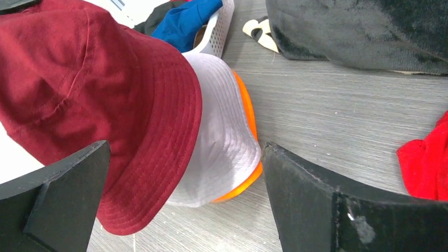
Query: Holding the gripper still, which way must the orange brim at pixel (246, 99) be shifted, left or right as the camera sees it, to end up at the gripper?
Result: left
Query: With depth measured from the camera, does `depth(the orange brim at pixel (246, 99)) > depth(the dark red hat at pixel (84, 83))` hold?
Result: yes
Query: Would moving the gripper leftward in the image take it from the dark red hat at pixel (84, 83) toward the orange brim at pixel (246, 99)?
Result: no
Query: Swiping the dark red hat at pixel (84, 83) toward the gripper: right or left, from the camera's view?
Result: right
